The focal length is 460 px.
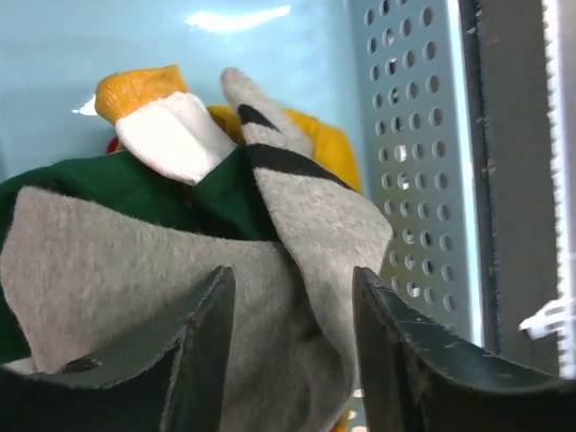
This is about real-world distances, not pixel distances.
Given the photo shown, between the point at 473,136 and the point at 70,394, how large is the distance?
294 mm

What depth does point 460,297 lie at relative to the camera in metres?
0.214

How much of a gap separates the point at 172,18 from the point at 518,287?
0.275 metres

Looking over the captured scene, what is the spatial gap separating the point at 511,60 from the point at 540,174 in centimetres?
7.9

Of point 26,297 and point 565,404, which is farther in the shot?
point 26,297

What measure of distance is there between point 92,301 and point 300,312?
63mm

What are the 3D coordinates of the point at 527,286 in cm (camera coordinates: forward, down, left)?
(31.4, 4.9, -16.5)

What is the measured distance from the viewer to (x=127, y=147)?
0.562ft

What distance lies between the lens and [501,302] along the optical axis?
30.8cm

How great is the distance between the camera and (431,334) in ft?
0.299

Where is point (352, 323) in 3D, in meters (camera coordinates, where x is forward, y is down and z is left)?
(0.144, 0.034, -0.020)

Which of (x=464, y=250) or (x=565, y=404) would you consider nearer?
(x=565, y=404)

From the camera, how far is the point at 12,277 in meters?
0.126

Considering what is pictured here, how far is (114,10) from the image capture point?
231mm

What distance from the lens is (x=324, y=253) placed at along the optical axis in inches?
5.98

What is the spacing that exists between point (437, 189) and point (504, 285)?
131 mm

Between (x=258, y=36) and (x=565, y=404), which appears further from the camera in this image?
(x=258, y=36)

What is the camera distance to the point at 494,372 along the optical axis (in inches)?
2.67

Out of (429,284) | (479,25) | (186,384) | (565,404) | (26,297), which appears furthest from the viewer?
(479,25)

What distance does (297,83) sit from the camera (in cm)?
26.0

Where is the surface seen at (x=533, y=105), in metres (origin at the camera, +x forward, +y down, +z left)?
(0.304, -0.074, -0.164)

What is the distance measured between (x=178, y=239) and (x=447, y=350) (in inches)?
3.21

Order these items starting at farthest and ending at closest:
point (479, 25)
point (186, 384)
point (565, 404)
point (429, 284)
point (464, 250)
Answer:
point (479, 25)
point (429, 284)
point (464, 250)
point (186, 384)
point (565, 404)
